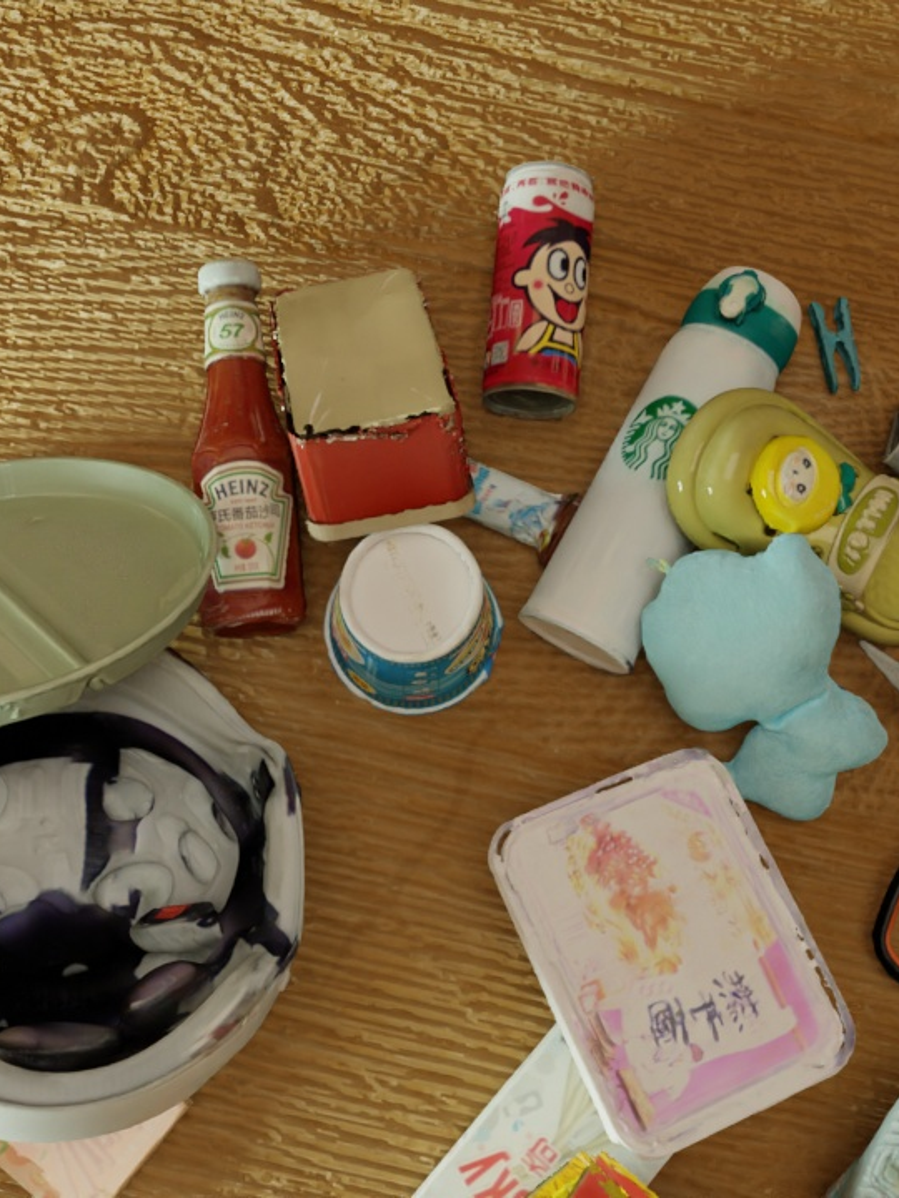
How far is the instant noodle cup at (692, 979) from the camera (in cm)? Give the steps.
Edge pixels: (593, 784), (749, 1116)
Real size across the view ≈ 18.4 cm
Size in pixels = √((749 − 593)² + (1116 − 784)²) = 367 px
Focal length ≈ 1530 px
Distance from the camera = focal length × real size / size in pixels = 1530 × 18.4 / 367 = 76.7 cm
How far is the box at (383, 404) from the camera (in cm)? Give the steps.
Edge pixels: (342, 279), (391, 529)
Real size across the view ≈ 13.0 cm
Size in pixels = √((391 − 342)² + (529 − 279)²) = 255 px
Distance from the camera = focal length × real size / size in pixels = 1530 × 13.0 / 255 = 78.0 cm
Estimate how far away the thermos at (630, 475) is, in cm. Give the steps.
Edge pixels: (771, 276), (568, 655)
Real size across the view ≈ 23.0 cm
Size in pixels = √((771 − 568)² + (655 − 276)²) = 430 px
Distance from the camera = focal length × real size / size in pixels = 1530 × 23.0 / 430 = 81.8 cm
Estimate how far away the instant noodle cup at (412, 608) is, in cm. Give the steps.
Edge pixels: (412, 525), (412, 715)
Real size across the view ≈ 9.8 cm
Size in pixels = 715 − 525 = 190 px
Distance from the camera = focal length × real size / size in pixels = 1530 × 9.8 / 190 = 78.9 cm
